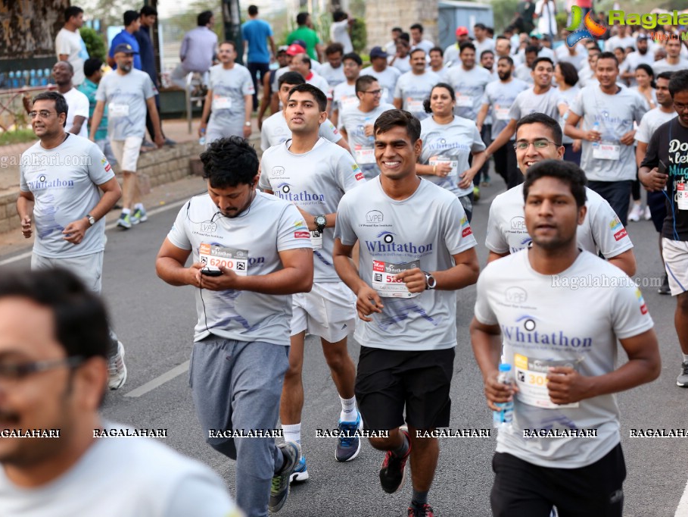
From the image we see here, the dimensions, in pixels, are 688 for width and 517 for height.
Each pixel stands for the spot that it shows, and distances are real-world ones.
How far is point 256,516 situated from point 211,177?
5.19 ft

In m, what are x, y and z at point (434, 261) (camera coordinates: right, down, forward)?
(0.47, 0.02, 5.29)

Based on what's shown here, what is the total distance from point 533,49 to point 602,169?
7812mm

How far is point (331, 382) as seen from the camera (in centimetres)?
755

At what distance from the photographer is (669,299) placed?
9690mm

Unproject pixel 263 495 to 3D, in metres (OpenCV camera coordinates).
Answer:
(-0.37, 1.07, 4.66)

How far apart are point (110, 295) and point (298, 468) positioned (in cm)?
487

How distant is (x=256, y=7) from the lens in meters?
19.3

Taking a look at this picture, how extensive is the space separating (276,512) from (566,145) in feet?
25.1

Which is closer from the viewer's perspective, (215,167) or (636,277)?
(215,167)

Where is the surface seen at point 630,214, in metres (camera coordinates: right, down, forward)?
(3.82, -0.58, 13.59)

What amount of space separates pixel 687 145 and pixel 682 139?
6 cm

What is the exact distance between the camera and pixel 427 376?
203 inches

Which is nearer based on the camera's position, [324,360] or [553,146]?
[553,146]

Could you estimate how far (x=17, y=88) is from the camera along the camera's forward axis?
646 inches

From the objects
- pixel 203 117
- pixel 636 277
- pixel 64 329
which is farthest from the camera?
pixel 203 117

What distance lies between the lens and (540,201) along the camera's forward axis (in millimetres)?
3820

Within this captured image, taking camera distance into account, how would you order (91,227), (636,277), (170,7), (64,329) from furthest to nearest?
(170,7), (636,277), (91,227), (64,329)

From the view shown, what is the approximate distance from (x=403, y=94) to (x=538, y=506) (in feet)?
37.4

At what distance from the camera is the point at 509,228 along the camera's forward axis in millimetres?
5347

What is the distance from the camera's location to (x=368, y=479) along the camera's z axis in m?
5.87

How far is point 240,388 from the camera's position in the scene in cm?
486

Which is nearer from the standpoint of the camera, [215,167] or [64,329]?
[64,329]
